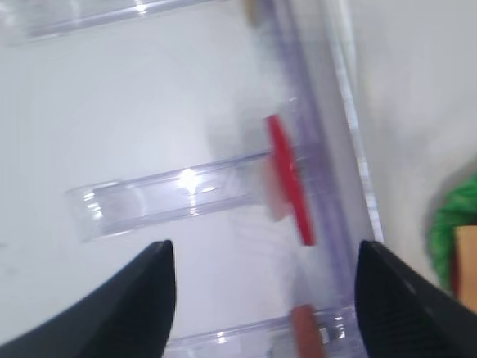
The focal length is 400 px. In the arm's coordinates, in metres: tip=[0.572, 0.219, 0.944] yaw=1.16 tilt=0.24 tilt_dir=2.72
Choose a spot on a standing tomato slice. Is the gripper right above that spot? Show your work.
Standing tomato slice: pixel (288, 178)
Where the gripper would land: (261, 171)
Offset right in the picture: about 0.015 m
Offset up in the picture: about 0.004 m
Picture right, in the arm's axes = (cos(yaw), sin(yaw)) = (cos(1.16), sin(1.16)) = (0.399, 0.917)
Picture up, in the arm's axes = (-sin(yaw), cos(yaw)) = (-0.917, 0.399)
Move = offset right * picture right + offset up * picture up = 0.015 * (0.399, 0.917) + 0.004 * (-0.917, 0.399) = (0.002, 0.015) m
New position = tip + move = (0.572, 0.219) + (0.002, 0.015) = (0.574, 0.234) m
Distance to move = sqrt(0.002^2 + 0.015^2) = 0.015 m
Lined up (within 0.02 m)? 0.015 < 0.02, so yes
